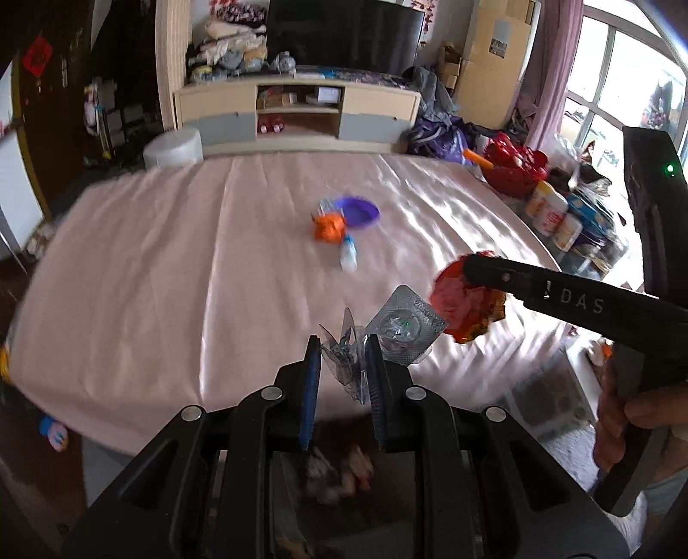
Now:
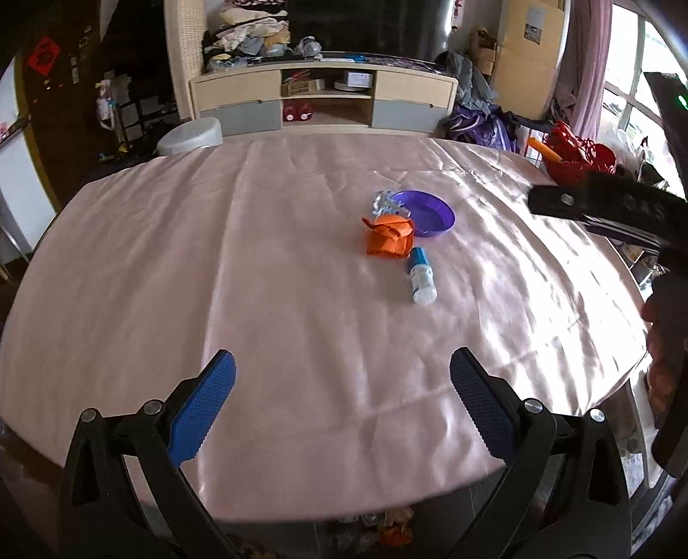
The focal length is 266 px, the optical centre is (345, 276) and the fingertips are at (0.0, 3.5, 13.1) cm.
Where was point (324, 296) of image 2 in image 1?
[284, 265]
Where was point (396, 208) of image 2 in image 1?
[335, 210]
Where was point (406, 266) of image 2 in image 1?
[339, 246]
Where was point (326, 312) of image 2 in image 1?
[285, 274]
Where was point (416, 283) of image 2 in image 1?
[342, 255]
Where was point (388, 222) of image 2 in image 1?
[327, 218]
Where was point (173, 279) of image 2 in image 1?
[182, 258]
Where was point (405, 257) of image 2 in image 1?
[339, 241]
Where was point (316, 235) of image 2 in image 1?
[281, 228]
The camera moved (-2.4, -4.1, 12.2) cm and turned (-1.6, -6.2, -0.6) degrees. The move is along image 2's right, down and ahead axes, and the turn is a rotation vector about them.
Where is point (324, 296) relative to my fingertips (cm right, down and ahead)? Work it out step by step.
Same point in image 1: (284, 265)
Lens distortion: small
Without the rotation = (284, 265) rotated by (1.6, 6.2, 0.6) degrees = (314, 257)
Disparity in y = 257 − 296 = -39 px
Pixels from centre = 257 − 276 = -19 px
Depth = (focal length × move down − pixels from centre × move ahead) ÷ disparity = (266 × (-4.1) − (-19) × 12.2) ÷ (-39) = (-1090.6 − (-231.8)) ÷ (-39) = -858.8 ÷ (-39) = 22.0 cm
Right of the camera = (x − centre x) × depth ÷ focal length = (324 − 345) × 22.0 ÷ 266 = -1.7 cm
Down from the camera = (y − centre y) × depth ÷ focal length = (296 − 276) × 22.0 ÷ 266 = 1.7 cm
From the fingertips = (right, down, depth) − fingertips = (-1.7, 1.7, 22.0) − (0.0, 3.5, 13.1) = (-1.7, -1.8, 8.9) cm
If I closed now, would that point be between the fingertips? no
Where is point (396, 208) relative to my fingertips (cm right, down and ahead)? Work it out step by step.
Same point in image 1: (335, 210)
Lens distortion: too large to triangulate
Depth by eye ≈ 24.9 cm
Right of the camera ≈ 5.0 cm
Down from the camera ≈ -6.6 cm
From the fingertips = (right, down, depth) − fingertips = (5.0, -6.6, 24.9) − (0.0, 3.5, 13.1) = (5.0, -10.1, 11.8) cm
If I closed now, would that point be between the fingertips? no
